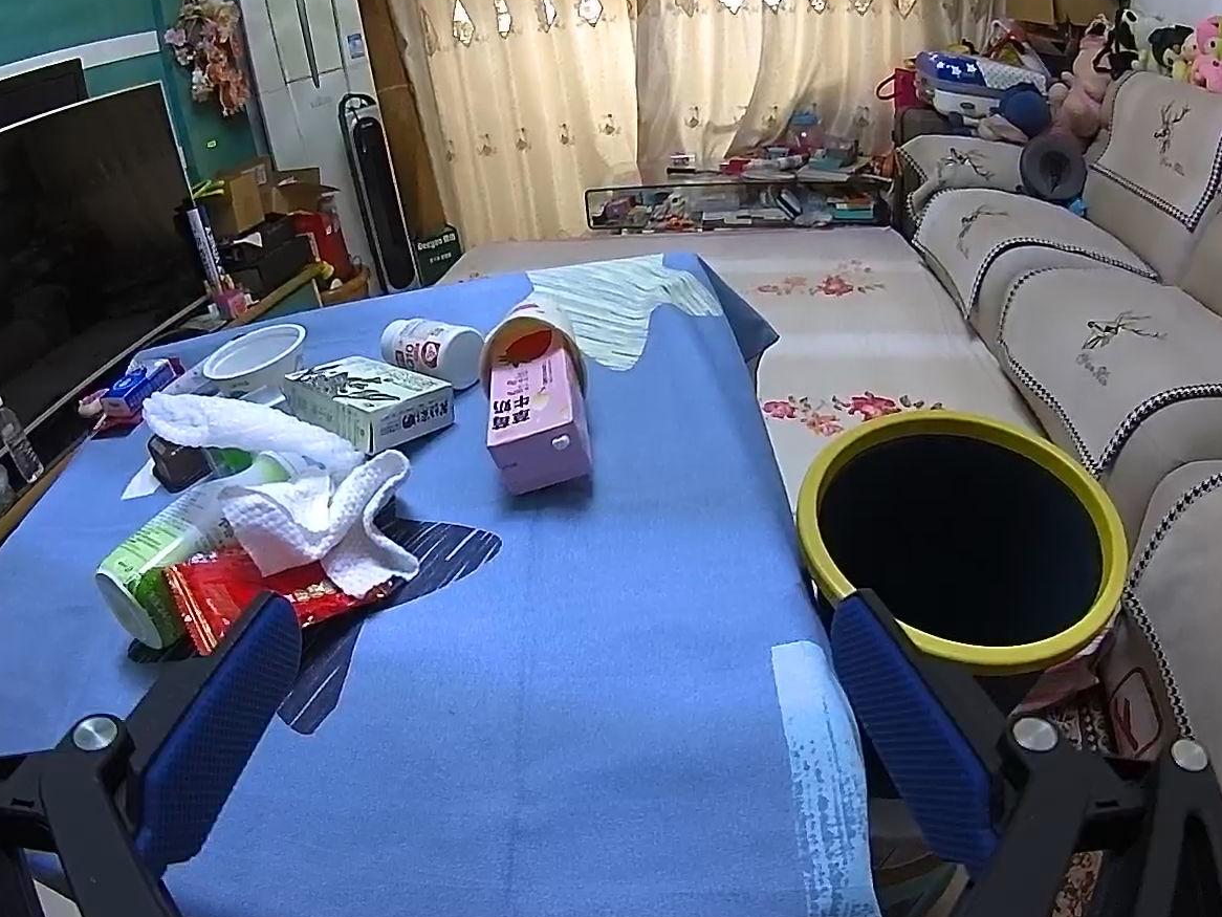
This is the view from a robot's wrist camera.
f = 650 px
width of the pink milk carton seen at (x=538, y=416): 2.2 in
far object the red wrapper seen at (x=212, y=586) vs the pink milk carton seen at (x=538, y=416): the pink milk carton
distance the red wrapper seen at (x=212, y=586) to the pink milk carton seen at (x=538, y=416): 7.6 in
